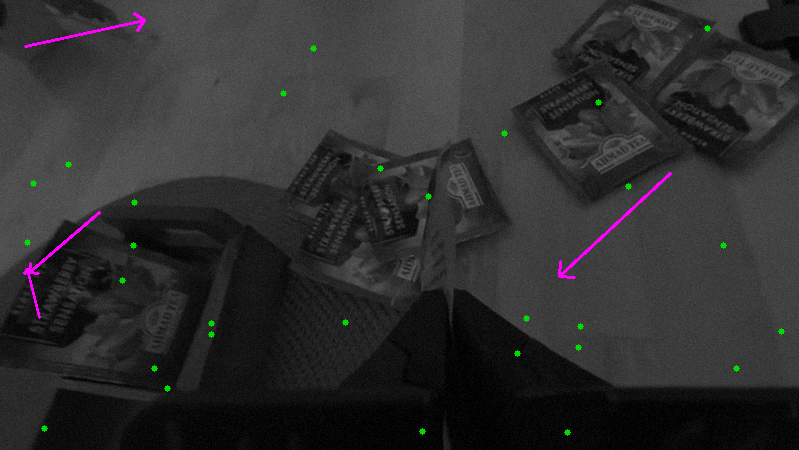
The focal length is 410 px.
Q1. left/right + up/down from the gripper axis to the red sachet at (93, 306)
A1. left 0.156 meters, then down 0.043 meters

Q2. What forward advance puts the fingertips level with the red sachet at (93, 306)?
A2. about 0.067 meters

